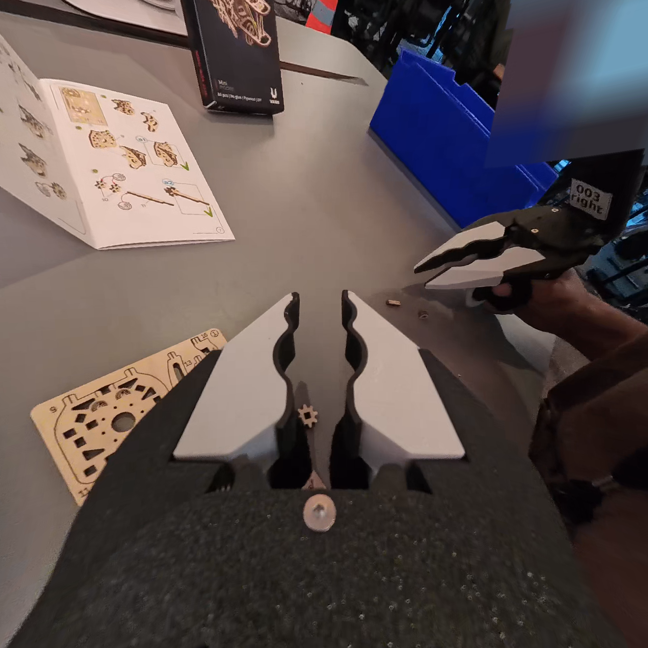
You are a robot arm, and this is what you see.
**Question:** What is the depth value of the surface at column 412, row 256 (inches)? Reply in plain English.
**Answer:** The surface at column 412, row 256 has a depth from the camera of 13.1 in.

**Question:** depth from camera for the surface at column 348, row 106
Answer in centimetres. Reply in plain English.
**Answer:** Relative to the camera, the surface at column 348, row 106 sits at a depth of 46.6 cm.

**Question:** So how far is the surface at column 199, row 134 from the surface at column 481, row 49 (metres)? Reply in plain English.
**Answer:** Straight-line distance, the surface at column 199, row 134 to the surface at column 481, row 49: 2.137 m.

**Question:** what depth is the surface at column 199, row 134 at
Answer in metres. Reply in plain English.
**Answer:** The surface at column 199, row 134 lies at roughly 0.263 m from the camera.

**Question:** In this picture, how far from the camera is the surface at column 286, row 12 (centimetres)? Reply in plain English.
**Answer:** The distance between the lens and the surface at column 286, row 12 is 257.7 cm.

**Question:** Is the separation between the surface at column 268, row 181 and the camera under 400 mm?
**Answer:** Yes

